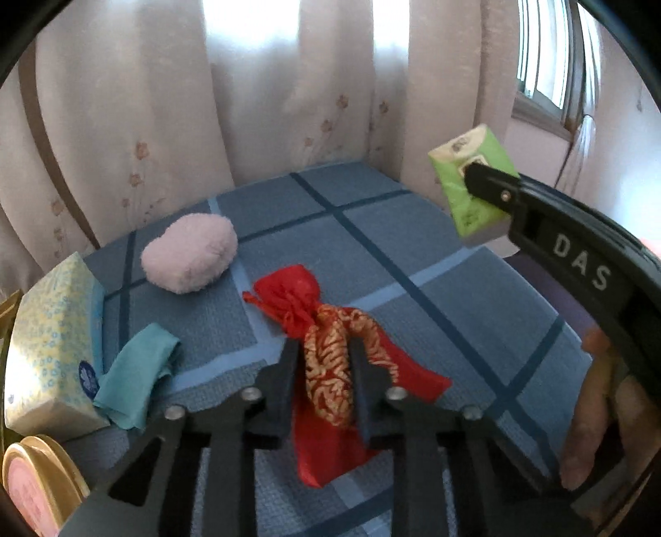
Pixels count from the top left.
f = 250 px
* **real distance the spot at (422,371) to the spot at (265,394):** 3.1 inches
* **the spot at (123,379) camera distance:** 4.0 inches
* **the spot at (493,444) depth (from camera):** 1.9 inches
* **the spot at (204,331) distance to camera:** 5.8 inches
* **the spot at (121,300) camera range:** 6.4 inches
* **camera depth of the spot at (187,120):** 7.4 inches
* **the spot at (265,394) z-depth:** 3.1 inches
* **depth reading for the spot at (422,371):** 4.6 inches
